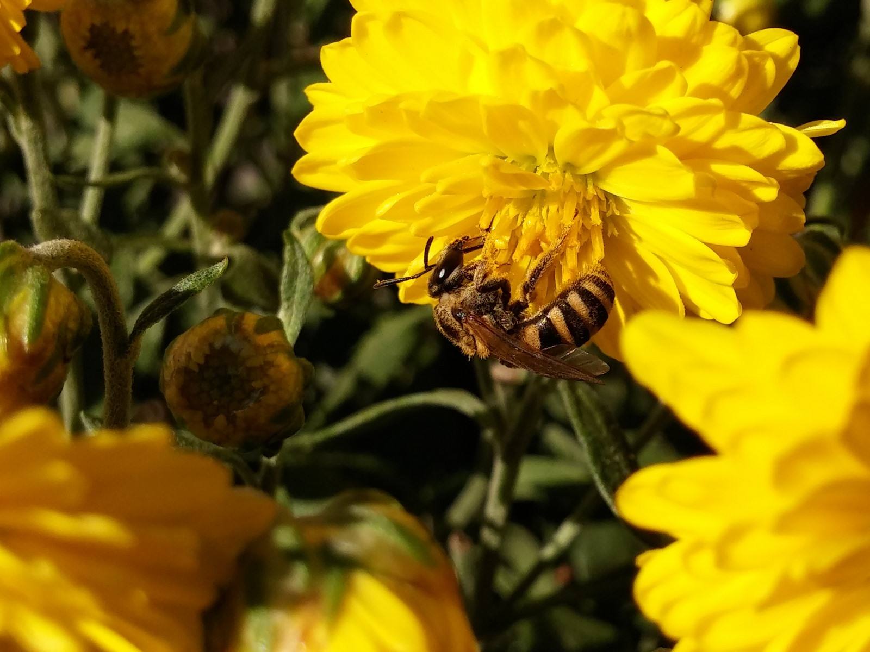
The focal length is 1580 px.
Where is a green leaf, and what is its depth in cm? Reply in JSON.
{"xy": [389, 411], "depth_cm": 10.3}
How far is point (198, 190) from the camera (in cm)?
11.0
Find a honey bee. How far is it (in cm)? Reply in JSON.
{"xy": [513, 321], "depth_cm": 9.1}
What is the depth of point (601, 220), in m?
0.089
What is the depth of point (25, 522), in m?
0.065
